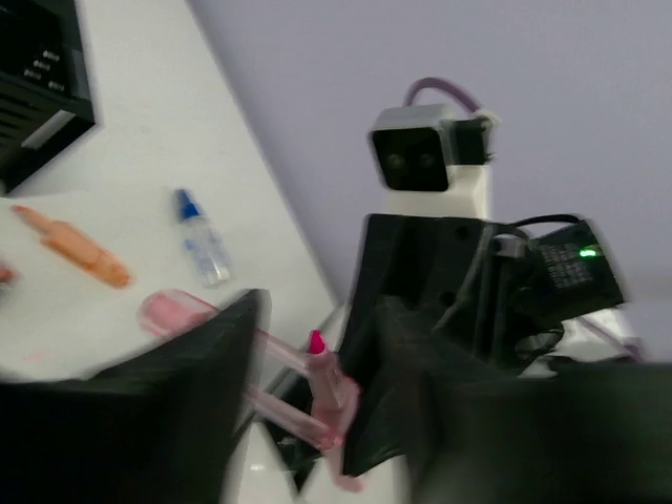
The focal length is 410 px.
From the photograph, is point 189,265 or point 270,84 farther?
point 270,84

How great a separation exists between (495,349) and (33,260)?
36.7 cm

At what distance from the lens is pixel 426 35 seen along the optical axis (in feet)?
2.20

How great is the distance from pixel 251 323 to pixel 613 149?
2.273ft

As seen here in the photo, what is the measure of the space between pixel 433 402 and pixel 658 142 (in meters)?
0.73

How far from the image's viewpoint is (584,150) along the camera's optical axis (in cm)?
63.7

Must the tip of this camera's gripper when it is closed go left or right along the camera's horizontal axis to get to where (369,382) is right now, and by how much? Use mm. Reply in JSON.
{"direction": "right", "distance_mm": 19}

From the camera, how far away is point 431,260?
19.8 centimetres

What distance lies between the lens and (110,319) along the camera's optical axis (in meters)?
0.39

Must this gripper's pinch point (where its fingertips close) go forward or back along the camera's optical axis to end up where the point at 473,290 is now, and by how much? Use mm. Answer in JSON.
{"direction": "forward", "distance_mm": 43}

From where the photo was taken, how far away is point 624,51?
0.59m

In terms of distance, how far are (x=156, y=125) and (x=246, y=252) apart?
0.21 metres

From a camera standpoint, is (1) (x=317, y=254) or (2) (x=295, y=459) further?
(1) (x=317, y=254)

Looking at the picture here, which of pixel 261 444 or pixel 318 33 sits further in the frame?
pixel 318 33

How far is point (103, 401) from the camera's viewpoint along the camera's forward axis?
49mm

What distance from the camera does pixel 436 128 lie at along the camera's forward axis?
0.657ft

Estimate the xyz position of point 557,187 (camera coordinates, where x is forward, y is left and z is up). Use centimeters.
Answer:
(66.4, -35.8, 11.1)

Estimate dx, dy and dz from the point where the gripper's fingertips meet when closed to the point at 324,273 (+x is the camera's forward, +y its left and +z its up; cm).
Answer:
(68.9, 1.7, -1.9)

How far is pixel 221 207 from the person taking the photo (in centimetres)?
60.1

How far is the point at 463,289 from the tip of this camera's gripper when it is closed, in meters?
0.07

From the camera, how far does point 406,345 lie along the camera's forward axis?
94 mm

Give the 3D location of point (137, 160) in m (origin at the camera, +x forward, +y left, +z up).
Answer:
(0.493, 0.240, 0.115)

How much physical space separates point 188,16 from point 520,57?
57.4 cm

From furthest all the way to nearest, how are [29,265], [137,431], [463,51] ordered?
[463,51], [29,265], [137,431]

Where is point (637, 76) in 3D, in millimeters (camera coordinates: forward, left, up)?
(590, -436, 260)

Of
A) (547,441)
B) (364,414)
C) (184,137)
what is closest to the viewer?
(547,441)

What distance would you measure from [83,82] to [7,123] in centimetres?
5.7
